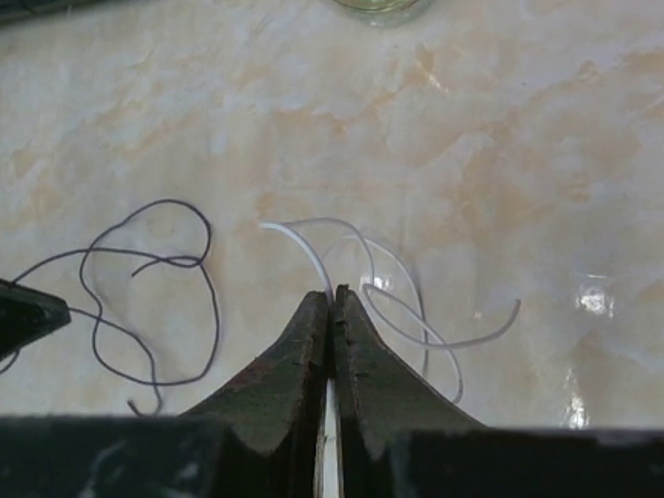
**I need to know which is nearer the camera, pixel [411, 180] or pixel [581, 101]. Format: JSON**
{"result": "pixel [581, 101]"}

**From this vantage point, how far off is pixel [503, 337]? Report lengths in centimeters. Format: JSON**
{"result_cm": 25}

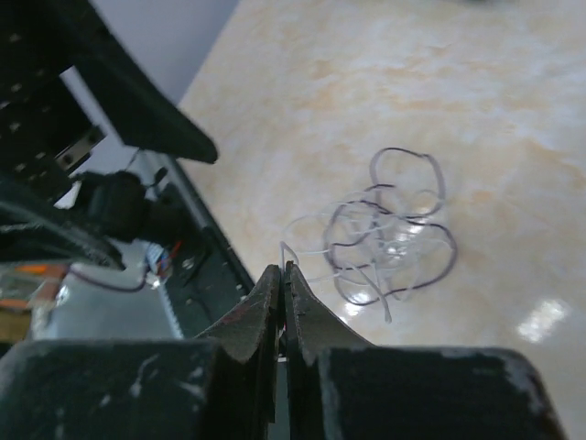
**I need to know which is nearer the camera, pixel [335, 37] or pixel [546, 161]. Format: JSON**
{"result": "pixel [546, 161]"}

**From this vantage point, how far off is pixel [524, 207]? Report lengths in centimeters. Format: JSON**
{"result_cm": 25}

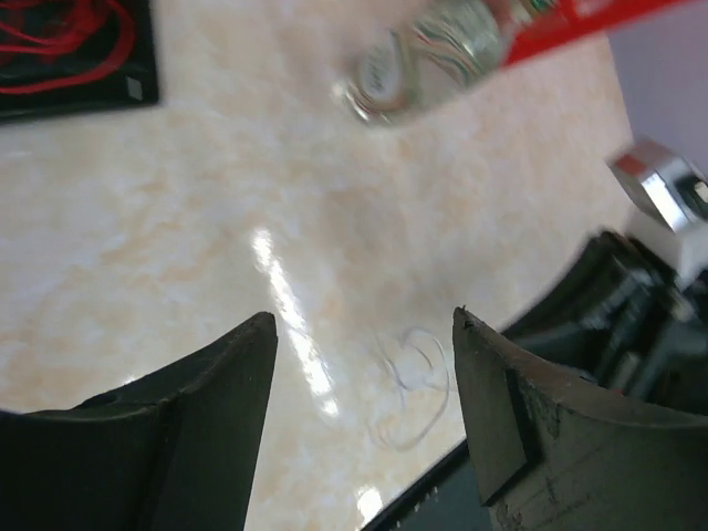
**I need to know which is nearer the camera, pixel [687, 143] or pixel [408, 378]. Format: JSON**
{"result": "pixel [408, 378]"}

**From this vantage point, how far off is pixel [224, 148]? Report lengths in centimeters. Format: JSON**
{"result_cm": 31}

